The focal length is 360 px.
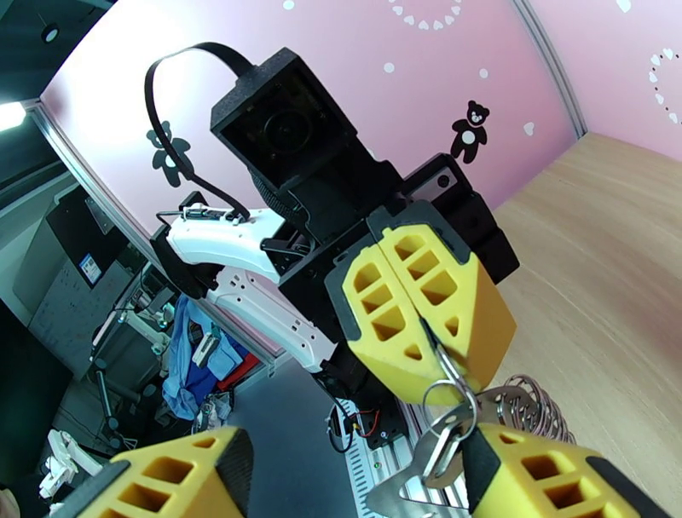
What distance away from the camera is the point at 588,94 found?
644 mm

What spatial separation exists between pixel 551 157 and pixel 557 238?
1.142ft

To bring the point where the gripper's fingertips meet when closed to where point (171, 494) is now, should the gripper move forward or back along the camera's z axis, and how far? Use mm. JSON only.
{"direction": "back", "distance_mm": 35}

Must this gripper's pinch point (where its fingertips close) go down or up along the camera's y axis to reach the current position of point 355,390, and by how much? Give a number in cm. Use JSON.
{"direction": "down", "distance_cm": 12.6}

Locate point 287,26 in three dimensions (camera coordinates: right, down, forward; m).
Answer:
(-0.133, -0.479, 0.574)

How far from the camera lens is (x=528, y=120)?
2.427ft

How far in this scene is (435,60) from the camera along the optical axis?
0.655m

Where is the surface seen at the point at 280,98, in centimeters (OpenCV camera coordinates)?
(-2.7, -6.3, 11.9)

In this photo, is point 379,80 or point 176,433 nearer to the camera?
point 379,80

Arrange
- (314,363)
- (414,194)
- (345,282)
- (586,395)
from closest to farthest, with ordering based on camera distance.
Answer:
(345,282)
(414,194)
(586,395)
(314,363)

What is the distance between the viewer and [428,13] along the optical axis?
1.981 ft

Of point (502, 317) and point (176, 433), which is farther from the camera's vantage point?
point (176, 433)

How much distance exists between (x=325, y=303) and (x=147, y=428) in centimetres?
309.3

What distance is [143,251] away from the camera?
2.259 feet

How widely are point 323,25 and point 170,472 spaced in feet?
2.453

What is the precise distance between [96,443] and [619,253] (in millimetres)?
3677

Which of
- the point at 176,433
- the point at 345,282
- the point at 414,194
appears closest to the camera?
the point at 345,282

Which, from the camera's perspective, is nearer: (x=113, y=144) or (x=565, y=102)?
(x=113, y=144)

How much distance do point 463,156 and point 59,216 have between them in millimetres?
970

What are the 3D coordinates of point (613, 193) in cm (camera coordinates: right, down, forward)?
(49.9, -14.7, 54.0)

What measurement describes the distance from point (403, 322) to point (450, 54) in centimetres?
74.8

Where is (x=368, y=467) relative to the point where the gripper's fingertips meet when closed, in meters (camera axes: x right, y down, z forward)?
(0.019, 0.251, 0.396)

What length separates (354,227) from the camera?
16.3 cm

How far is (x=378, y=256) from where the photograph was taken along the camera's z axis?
0.421 feet

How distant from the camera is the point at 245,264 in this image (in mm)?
349

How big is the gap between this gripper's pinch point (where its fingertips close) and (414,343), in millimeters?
33

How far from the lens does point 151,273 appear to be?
868 millimetres
